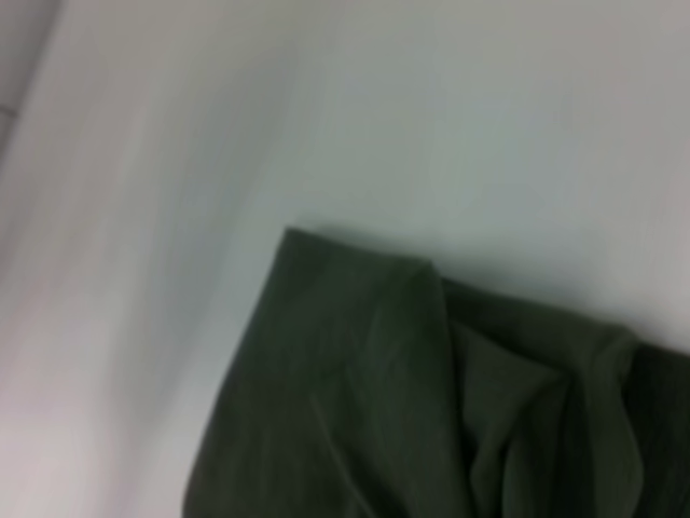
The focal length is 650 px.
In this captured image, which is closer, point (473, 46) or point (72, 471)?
point (473, 46)

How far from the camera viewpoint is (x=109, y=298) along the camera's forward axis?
1.856 ft

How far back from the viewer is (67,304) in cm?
60.7

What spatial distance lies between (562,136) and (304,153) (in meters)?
0.187

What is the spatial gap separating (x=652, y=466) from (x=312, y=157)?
11.44 inches

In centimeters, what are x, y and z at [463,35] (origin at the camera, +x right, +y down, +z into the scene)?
(6.8, -13.8, 40.1)

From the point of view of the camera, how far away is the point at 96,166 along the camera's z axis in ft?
2.120

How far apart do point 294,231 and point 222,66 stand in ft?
0.726

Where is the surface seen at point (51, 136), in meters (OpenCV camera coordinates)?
(-0.333, -0.139, 0.732)

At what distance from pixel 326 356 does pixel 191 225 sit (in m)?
0.217

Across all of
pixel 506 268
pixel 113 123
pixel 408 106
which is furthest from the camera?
pixel 113 123

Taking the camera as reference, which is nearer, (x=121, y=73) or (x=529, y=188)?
(x=529, y=188)

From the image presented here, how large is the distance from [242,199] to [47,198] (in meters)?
0.314

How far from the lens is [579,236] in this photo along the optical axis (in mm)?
319

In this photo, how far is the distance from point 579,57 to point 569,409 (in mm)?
188

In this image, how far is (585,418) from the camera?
10.39 inches

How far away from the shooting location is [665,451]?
0.252m

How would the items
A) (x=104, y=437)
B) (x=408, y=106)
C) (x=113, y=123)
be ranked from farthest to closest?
(x=113, y=123), (x=104, y=437), (x=408, y=106)

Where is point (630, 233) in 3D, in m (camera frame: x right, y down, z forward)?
(0.129, -0.013, 0.305)

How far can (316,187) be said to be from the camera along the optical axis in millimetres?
444

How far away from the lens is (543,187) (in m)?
0.338

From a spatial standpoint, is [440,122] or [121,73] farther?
[121,73]

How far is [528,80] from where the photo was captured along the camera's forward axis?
36.2cm
